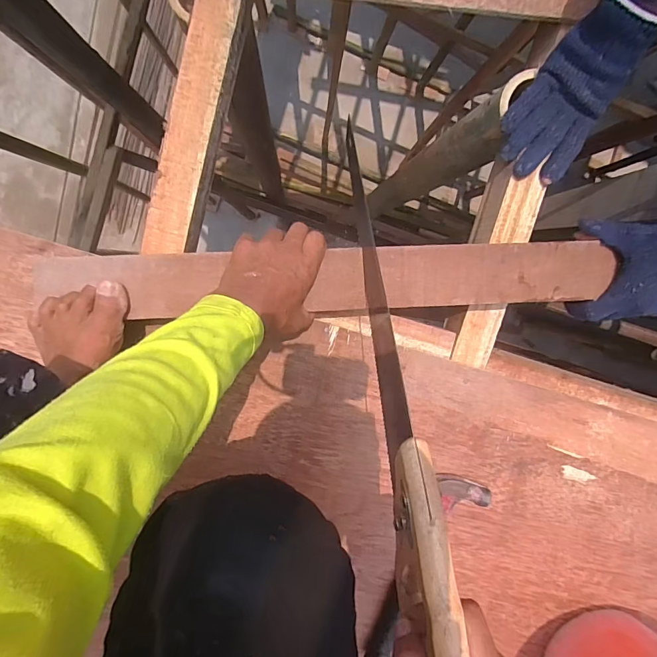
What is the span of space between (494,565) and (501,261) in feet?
1.342

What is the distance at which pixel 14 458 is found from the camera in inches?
7.36

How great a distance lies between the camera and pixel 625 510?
1.857 ft

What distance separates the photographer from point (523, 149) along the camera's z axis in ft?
1.586

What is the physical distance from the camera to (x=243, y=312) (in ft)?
1.188

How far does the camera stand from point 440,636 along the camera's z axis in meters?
0.251

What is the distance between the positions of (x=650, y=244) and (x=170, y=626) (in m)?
0.536

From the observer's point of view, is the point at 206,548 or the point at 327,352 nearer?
the point at 206,548

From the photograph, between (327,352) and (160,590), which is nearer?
(160,590)

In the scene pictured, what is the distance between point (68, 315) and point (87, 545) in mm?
275

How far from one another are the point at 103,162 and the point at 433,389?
184.3 centimetres

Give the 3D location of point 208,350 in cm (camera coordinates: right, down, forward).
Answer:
(-9.2, 1.6, 31.6)

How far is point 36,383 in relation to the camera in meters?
0.314

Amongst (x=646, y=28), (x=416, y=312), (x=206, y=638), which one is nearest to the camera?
(x=206, y=638)

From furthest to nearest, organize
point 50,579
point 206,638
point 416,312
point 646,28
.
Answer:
point 416,312 → point 646,28 → point 206,638 → point 50,579

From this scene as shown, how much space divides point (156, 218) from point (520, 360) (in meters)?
0.481

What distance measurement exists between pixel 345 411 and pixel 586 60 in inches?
18.32

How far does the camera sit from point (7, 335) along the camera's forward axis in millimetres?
474

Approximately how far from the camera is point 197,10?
0.452 meters

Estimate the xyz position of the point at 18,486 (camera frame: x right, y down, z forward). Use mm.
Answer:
(-132, 67, 176)

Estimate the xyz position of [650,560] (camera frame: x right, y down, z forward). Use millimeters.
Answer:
(451, 326, 582)

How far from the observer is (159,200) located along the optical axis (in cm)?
47.6

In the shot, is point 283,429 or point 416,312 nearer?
point 283,429
